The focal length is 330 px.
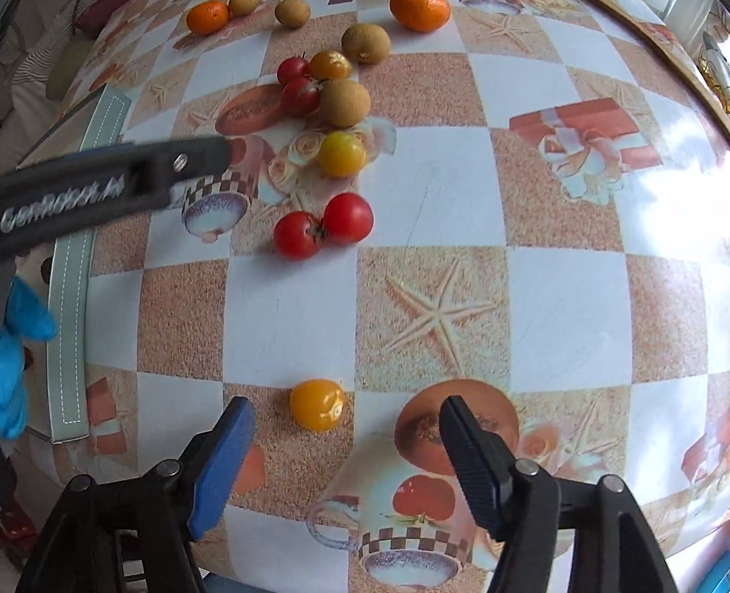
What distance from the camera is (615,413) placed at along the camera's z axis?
4.38 inches

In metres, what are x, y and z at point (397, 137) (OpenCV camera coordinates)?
(0.017, -0.079, 0.149)

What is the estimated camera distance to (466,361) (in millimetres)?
129

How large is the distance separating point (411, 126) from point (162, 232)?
0.152 metres

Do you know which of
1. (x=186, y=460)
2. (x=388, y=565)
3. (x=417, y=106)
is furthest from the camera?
(x=417, y=106)

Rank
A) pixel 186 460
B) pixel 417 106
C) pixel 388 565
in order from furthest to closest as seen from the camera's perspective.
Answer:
pixel 417 106, pixel 388 565, pixel 186 460

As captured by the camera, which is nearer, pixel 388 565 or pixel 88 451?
pixel 388 565

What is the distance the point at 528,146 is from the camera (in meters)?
0.137

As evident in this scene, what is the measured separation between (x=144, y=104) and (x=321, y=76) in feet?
0.574

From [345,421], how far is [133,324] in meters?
0.139

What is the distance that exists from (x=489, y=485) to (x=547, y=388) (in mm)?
71

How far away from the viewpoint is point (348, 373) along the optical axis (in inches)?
5.34

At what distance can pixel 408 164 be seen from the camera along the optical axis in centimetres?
14.6

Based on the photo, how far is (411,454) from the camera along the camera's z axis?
0.125 metres

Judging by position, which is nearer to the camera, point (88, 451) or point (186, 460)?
point (186, 460)

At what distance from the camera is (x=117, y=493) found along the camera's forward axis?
0.056 metres

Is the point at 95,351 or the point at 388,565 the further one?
the point at 95,351

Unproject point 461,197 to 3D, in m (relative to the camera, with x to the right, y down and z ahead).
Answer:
(0.044, -0.045, 0.139)

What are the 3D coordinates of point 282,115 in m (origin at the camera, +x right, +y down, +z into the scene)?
(-0.046, -0.105, 0.164)

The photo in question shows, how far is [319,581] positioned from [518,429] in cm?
12.1

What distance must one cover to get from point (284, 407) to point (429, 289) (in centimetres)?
8.2

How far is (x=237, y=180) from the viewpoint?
0.529ft

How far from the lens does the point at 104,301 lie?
16.9 centimetres
